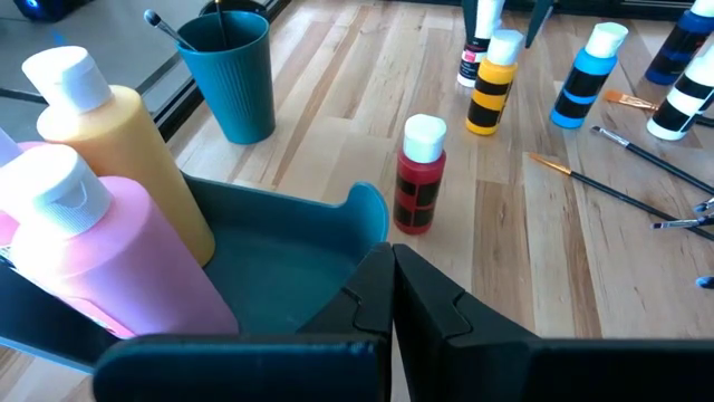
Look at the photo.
Q: If the arm picks up the small red bottle at <422, 155> and sets it down on the teal cup, is its sideways motion in the image leftward?
A: Yes
Q: If the photo were rotated 90 degrees clockwise, would the small red bottle at <422, 155> appear above or below the teal cup?
A: Below
Q: Would a camera move just long enough to touch the teal cup be too short to touch the yellow squeeze bottle at <95, 118>?
A: No
Q: Reading the photo row by row from the top, which of the teal cup or the pink squeeze bottle at <97, 249> would you reach first?
A: The teal cup
Q: Suppose you skip the teal cup except when it is nearer the camera than the yellow squeeze bottle at <95, 118>. Do you skip the teal cup?
A: Yes
